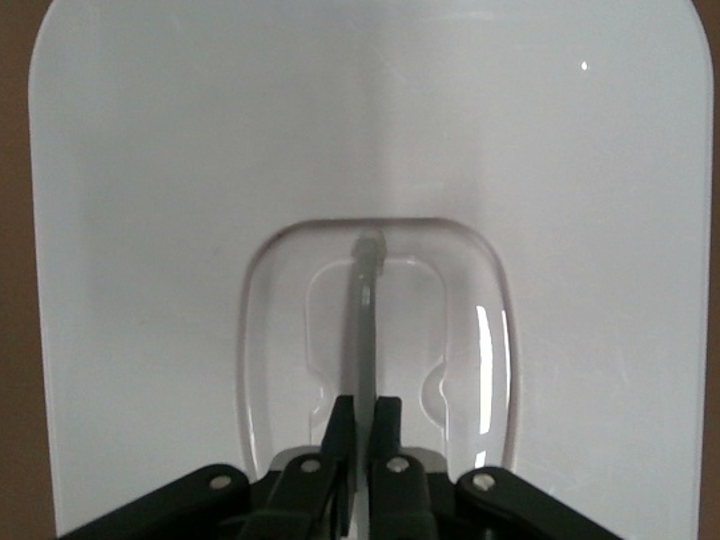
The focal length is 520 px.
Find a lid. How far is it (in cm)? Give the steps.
Location: (171, 192)
Endpoints: (34, 231), (710, 246)
Size in the image = sqrt((710 - 34)^2 + (246 - 231)^2) = 676 px
True size: about 22.9 cm
Depth = focal length * true size / size in the image = 520 * 22.9 / 676 = 17.6 cm
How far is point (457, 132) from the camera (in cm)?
17.0
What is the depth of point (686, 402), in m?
0.183
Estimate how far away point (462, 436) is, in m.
0.187
